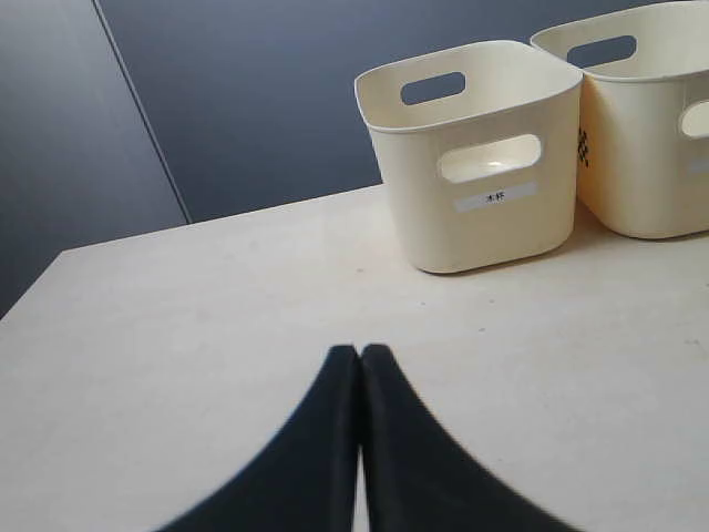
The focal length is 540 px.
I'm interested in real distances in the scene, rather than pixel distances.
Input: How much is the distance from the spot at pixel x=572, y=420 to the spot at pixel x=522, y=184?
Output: 20.5cm
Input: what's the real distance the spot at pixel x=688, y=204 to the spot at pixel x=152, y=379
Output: 47.8cm
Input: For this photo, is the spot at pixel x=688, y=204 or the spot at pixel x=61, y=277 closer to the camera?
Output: the spot at pixel x=688, y=204
